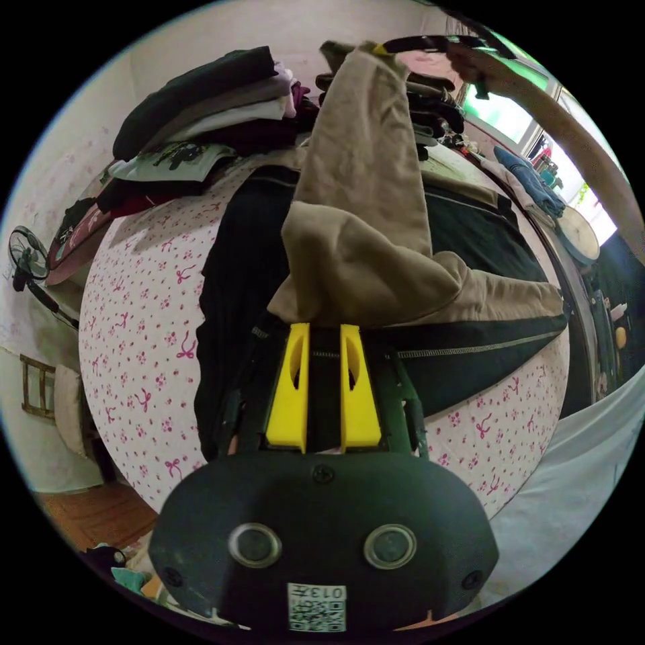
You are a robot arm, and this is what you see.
The camera sees the surface at (x=232, y=329) at a depth of 0.18 meters.
The surface at (x=168, y=327) lies at roughly 0.19 meters from the camera.
The camera's distance to the surface at (x=199, y=211) is greater than its distance to the surface at (x=469, y=338) by 0.06 meters.
Along the camera's viewing axis, the surface at (x=433, y=372) is 0.18 meters out.
In camera coordinates, the surface at (x=464, y=190) has a depth of 0.30 meters.
The estimated distance from the surface at (x=464, y=190) to the surface at (x=433, y=372) is 0.45 meters.
